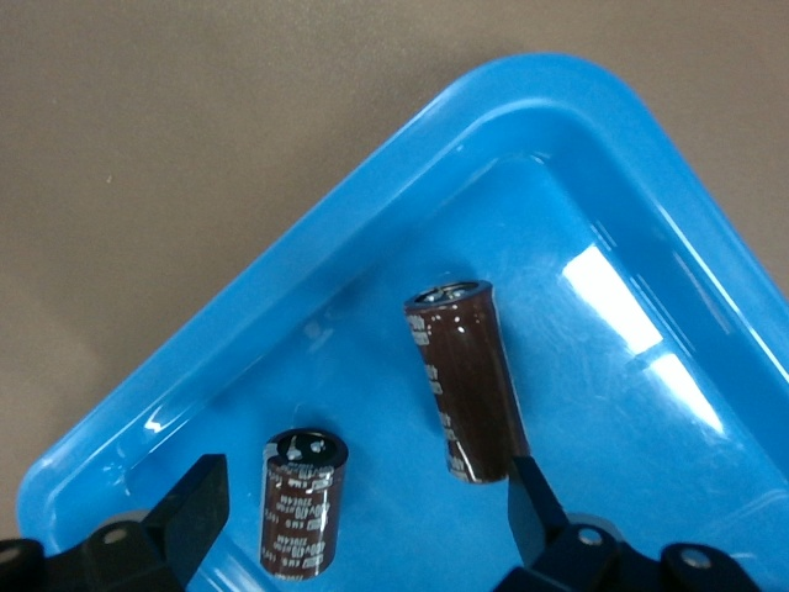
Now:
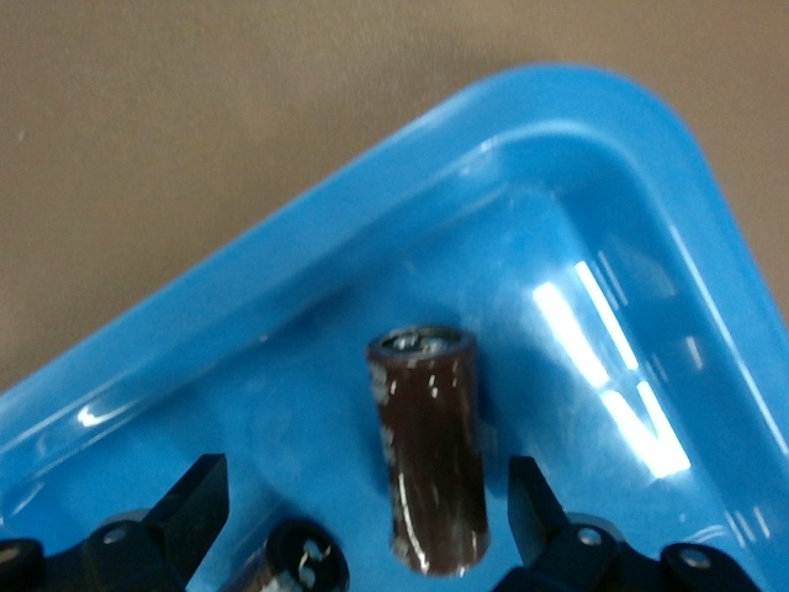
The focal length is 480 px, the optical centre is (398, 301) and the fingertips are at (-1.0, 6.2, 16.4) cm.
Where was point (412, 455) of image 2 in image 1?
[453, 383]
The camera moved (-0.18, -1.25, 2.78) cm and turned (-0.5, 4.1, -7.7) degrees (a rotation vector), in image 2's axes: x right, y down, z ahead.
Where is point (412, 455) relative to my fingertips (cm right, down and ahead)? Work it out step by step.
In image 1: (453, 383)
Lens distortion: small
Without the rotation = (453, 383) rotated by (0.5, -4.1, 7.7) degrees = (407, 383)
Shift in y = 383 − 455 = -72 px
Pixels from centre = 383 − 301 = 82 px
Depth = (focal length × move down − pixels from centre × move ahead) / shift = (480 × (-1.25) − 82 × 2.78) / (-72) = (-600 − 227.96) / (-72) = -827.96 / (-72) = 11.5 cm
Right of the camera = (x − centre x) × depth / focal length = (412 − 398) × 11.5 / 480 = 0.3 cm
Down from the camera = (y − centre y) × depth / focal length = (455 − 301) × 11.5 / 480 = 3.7 cm
Offset = (right, down, depth) − fingertips = (0.3, 3.7, 11.5) − (-1.0, 6.2, 16.4) = (1.3, -2.5, -4.9) cm
Between the fingers? no
